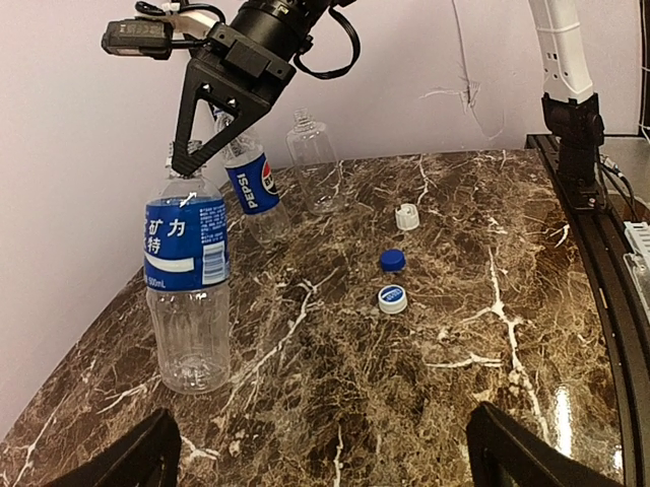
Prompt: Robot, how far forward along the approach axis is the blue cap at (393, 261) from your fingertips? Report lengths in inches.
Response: Still 12.2 in.

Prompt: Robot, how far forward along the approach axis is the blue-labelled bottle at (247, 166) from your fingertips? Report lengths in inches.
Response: Still 15.6 in.

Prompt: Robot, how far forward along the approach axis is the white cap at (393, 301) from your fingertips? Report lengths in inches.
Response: Still 9.5 in.

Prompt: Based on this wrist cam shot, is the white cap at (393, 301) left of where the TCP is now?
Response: No

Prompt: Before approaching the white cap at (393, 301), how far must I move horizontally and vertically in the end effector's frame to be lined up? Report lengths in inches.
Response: It's 3.0 in right and 4.5 in down in the gripper's frame.

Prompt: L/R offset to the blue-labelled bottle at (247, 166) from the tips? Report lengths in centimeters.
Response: For the blue-labelled bottle at (247, 166): 9.8 cm left.

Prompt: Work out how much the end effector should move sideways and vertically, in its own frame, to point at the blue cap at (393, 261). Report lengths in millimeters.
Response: In the gripper's frame, pointing the fingers straight at the blue cap at (393, 261) calls for a shift of 89 mm right and 100 mm down.

